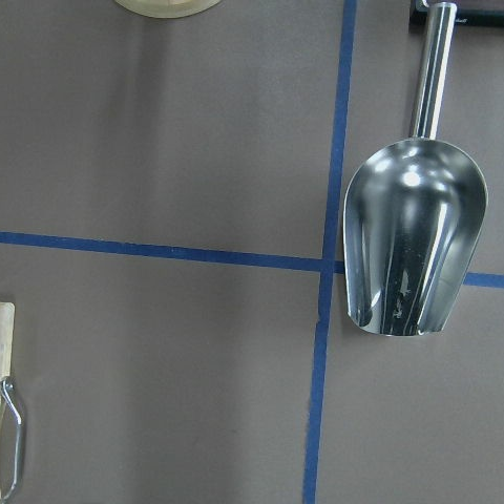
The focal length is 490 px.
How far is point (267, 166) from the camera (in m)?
0.400
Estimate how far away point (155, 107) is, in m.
0.414
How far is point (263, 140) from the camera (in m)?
0.402
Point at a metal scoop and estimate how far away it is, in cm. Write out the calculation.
Location: (415, 204)
Endpoints: (372, 156), (485, 187)
Apparent size = sqrt((485 - 372)^2 + (187 - 156)^2) = 117 px
Actual size: about 8.0 cm
Depth = focal length * actual size / apparent size = 490 * 8.0 / 117 = 33.5 cm
